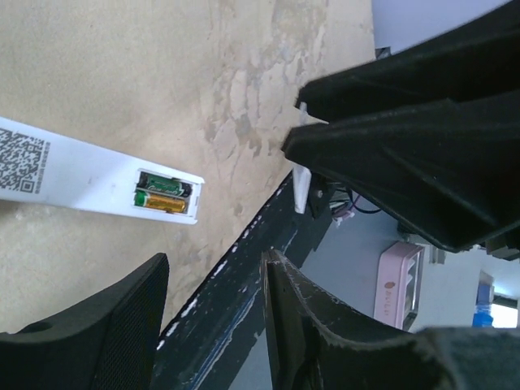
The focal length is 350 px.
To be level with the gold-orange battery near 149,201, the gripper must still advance 6.4cm.
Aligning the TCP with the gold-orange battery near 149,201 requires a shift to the left.
